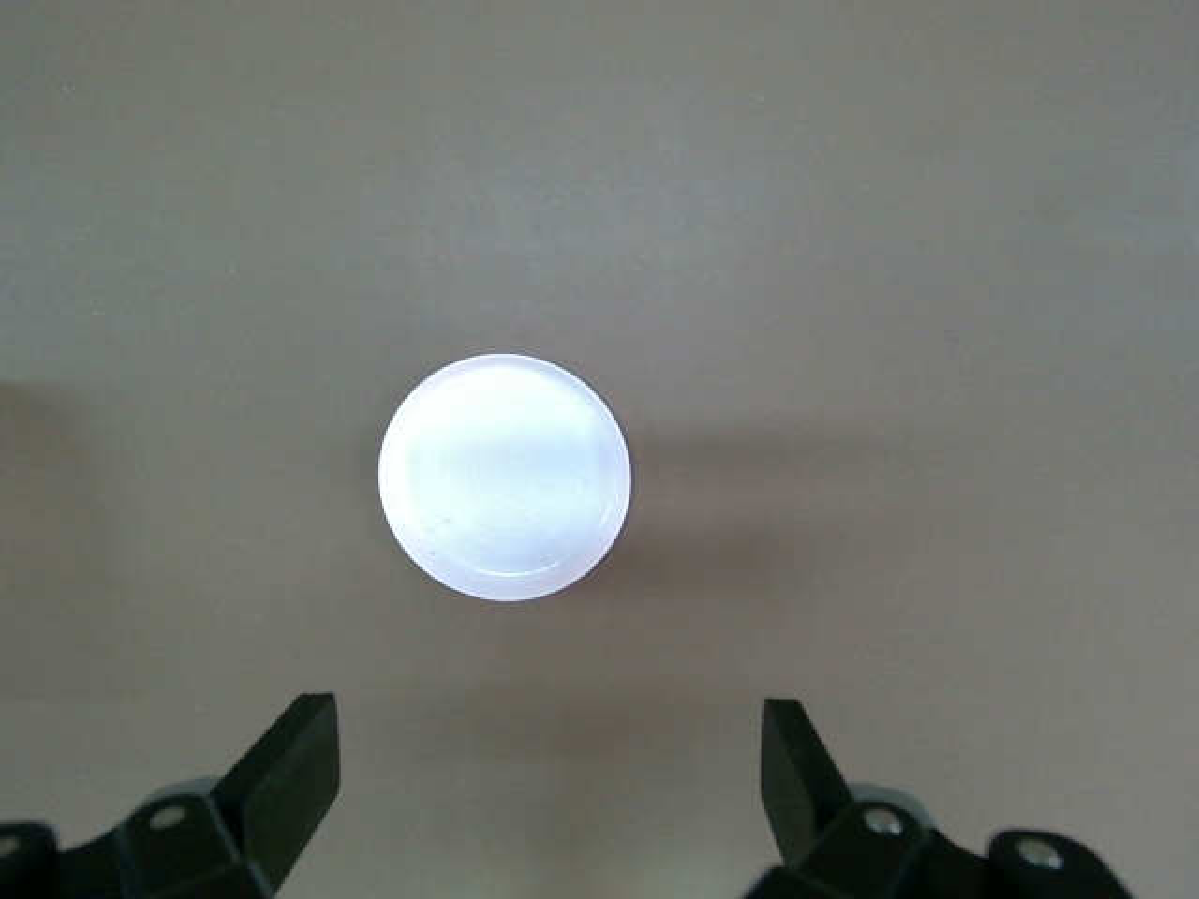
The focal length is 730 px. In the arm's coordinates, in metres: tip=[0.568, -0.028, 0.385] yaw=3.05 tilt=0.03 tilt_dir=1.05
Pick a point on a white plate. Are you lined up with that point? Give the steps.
White plate: pixel (506, 472)
Going straight down, the gripper lands at: (590, 459)
Gap right in the picture ≈ -0.063 m
Gap up in the picture ≈ -0.010 m
Picture right, in the arm's axes = (cos(yaw), sin(yaw)) = (cos(3.05), sin(3.05)) = (-0.996, 0.091)
Picture up, in the arm's axes = (-sin(yaw), cos(yaw)) = (-0.091, -0.996)
Move = gap right × picture right + gap up × picture up = -0.063 × (-0.996, 0.091) + (-0.010) × (-0.091, -0.996) = (0.064, 0.004) m
Target = tip + move = (0.568, -0.028) + (0.064, 0.004) = (0.632, -0.024) m
Distance to move = √(0.064² + 0.004²) = 0.064 m
Lined up (within 0.02 m)? 0.064 ≥ 0.02, so no
